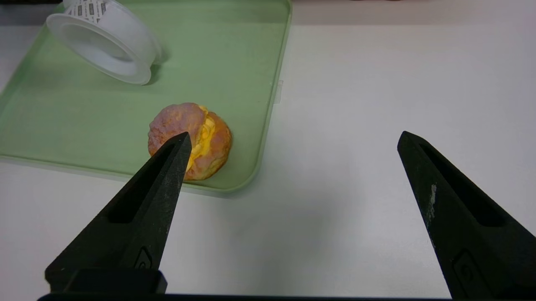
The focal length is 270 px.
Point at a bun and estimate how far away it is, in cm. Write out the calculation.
Location: (185, 117)
Edge pixels: (157, 115), (223, 164)
Size in pixels = √((223 − 157)² + (164 − 115)²) = 82 px
True size ≈ 7.5 cm
Depth = focal length × true size / size in pixels = 270 × 7.5 / 82 = 24.7 cm
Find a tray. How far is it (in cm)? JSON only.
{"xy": [77, 115], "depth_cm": 34.1}
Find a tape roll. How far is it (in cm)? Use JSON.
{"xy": [97, 27], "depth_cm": 25.7}
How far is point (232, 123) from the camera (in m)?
0.29
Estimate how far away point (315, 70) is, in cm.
30.5
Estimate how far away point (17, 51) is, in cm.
41.4
